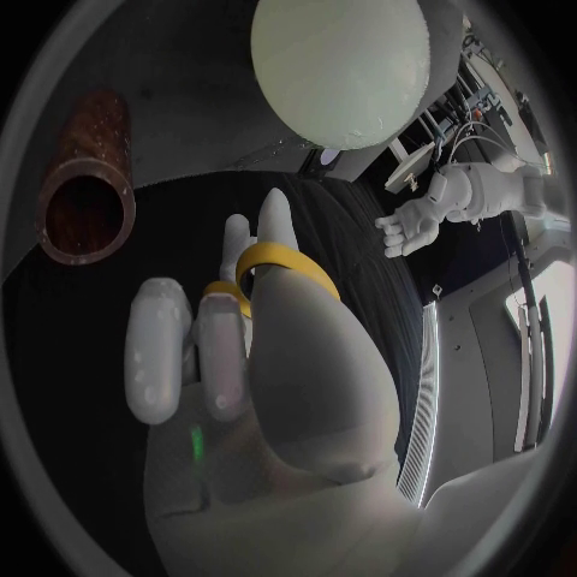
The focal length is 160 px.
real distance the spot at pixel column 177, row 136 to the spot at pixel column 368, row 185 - 266.1 cm
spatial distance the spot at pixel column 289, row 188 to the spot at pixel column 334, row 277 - 47.5 cm
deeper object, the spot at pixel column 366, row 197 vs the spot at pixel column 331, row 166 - the spot at pixel column 366, row 197
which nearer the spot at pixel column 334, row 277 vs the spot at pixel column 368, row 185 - the spot at pixel column 334, row 277
